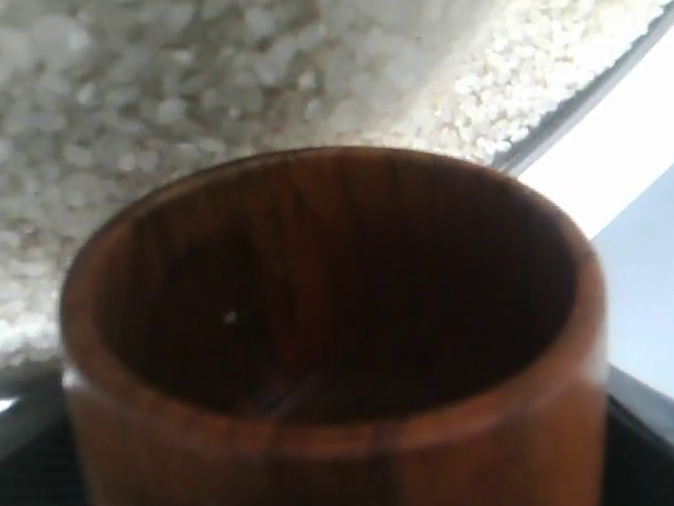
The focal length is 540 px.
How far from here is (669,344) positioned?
0.438m

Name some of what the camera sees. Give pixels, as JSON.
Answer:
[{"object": "reddish wooden cup", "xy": [329, 323]}]

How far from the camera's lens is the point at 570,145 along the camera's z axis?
22.6 centimetres

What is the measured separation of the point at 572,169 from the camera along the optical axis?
0.812ft

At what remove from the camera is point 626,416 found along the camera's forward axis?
7.9 cm

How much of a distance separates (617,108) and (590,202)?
3.36 inches

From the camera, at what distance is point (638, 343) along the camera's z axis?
0.451m

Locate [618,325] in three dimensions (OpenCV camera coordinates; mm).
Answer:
(236, 60, 460)

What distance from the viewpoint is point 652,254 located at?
444mm

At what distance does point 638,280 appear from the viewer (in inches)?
17.73

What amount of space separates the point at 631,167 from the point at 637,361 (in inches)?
9.14

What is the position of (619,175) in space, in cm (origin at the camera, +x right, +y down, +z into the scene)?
(14.8, -4.1, 28.4)

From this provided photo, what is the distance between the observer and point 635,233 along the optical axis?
45.0 centimetres
